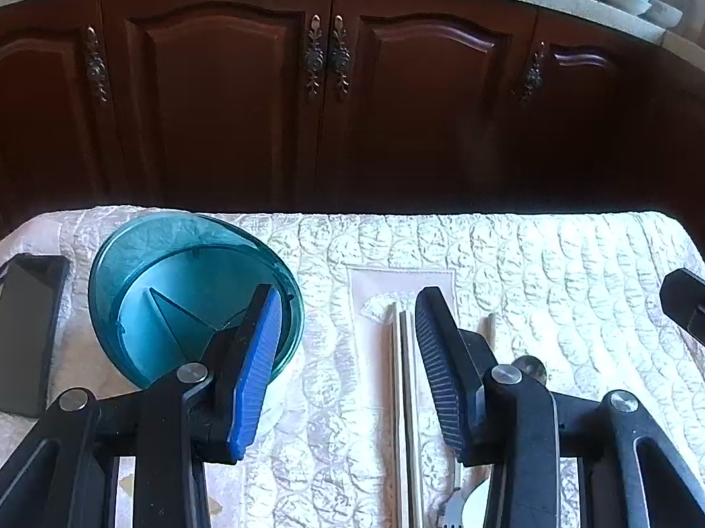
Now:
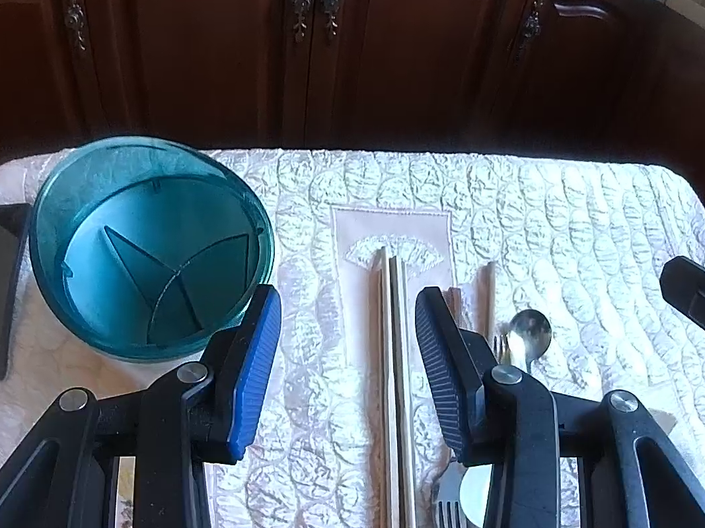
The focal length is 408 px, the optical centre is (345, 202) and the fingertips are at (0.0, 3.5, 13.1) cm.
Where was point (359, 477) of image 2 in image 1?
[373, 504]
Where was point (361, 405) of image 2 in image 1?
[375, 442]
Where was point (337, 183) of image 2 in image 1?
[352, 246]
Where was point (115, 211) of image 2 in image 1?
[158, 275]
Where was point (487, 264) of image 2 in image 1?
[488, 315]
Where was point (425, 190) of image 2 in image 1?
[431, 250]
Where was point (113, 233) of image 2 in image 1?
[157, 294]
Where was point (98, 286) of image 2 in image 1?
[144, 342]
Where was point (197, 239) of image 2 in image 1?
[232, 302]
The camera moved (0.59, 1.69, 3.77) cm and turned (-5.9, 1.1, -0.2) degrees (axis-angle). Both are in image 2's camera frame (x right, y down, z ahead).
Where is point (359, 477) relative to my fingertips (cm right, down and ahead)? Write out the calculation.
Same point in image 1: (373, 504)
Lens distortion: too large to triangulate
Depth ≈ 20.9 cm
Right of the camera ≈ 0.8 cm
Down from the camera ≈ 16.9 cm
Offset = (right, down, depth) - fingertips = (0.8, 16.9, 20.9) - (0.0, 3.5, 13.1) = (0.8, 13.4, 7.8) cm
Would closing now pinch that exact spot? no
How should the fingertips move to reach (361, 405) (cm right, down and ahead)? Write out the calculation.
Same point in image 1: (375, 442)
Lens distortion: too large to triangulate
Depth ≈ 24.6 cm
Right of the camera ≈ 1.0 cm
Down from the camera ≈ 13.4 cm
Offset = (right, down, depth) - fingertips = (1.0, 13.4, 24.6) - (0.0, 3.5, 13.1) = (1.0, 9.9, 11.5) cm
Would closing now pinch that exact spot? no
